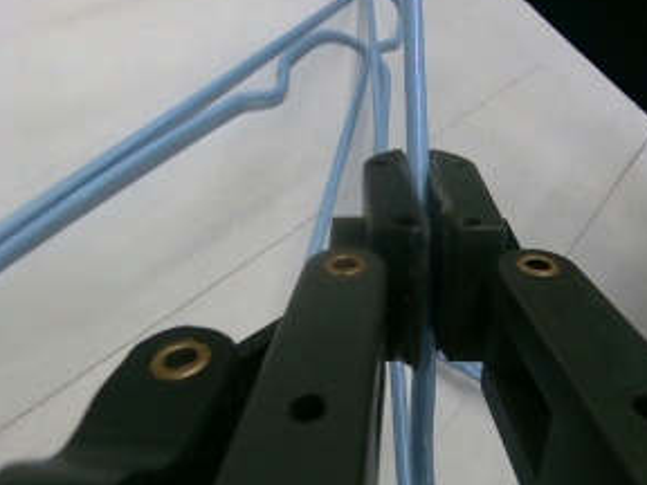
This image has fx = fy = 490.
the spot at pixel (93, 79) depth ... 195 mm
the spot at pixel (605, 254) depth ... 252 mm
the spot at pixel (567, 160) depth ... 282 mm
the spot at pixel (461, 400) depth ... 181 mm
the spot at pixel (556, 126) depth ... 297 mm
